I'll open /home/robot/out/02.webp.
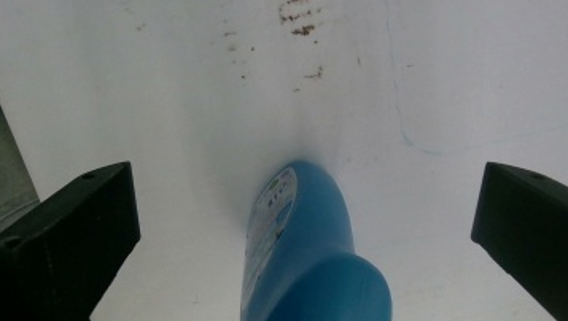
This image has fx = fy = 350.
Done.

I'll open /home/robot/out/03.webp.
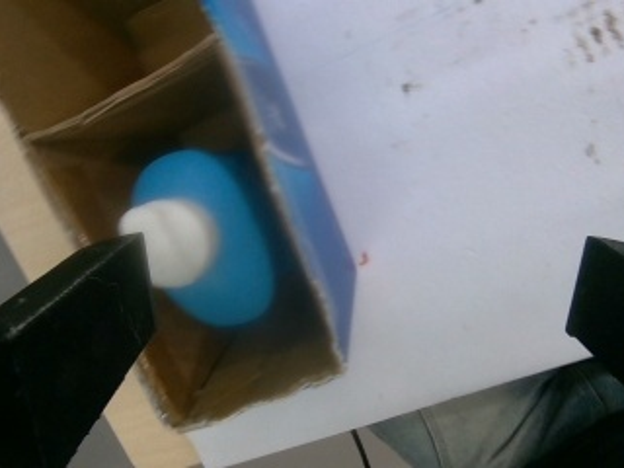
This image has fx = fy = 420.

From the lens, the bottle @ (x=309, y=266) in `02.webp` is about fifteen centimetres away.
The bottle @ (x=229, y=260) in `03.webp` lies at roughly seventeen centimetres from the camera.
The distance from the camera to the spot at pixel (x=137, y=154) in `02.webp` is twenty-seven centimetres.
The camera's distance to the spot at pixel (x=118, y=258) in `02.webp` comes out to nine centimetres.
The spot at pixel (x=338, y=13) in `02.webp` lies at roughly twenty-five centimetres from the camera.
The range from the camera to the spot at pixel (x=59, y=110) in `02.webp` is twenty-six centimetres.
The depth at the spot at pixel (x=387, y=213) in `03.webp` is thirty-four centimetres.
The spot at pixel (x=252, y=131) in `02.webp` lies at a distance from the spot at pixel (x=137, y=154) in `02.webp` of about nine centimetres.
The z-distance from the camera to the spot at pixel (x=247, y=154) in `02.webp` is twenty-eight centimetres.
